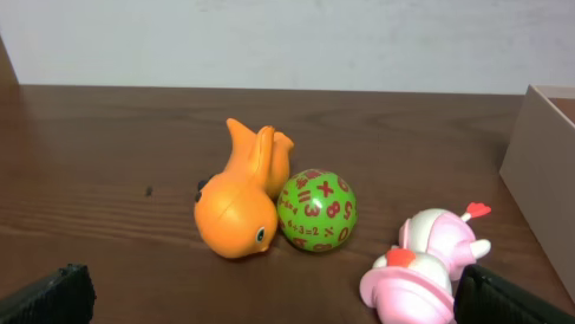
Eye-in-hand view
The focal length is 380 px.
How wide does the hand have to open to take the green ball at pixel [318, 198]? -> 6.2cm
Depth-wise, which is further back, the green ball at pixel [318, 198] or the pink-and-white toy at pixel [404, 286]? -> The green ball
From this vantage point, how far off is the orange toy at pixel [234, 209]? -> 29.5cm
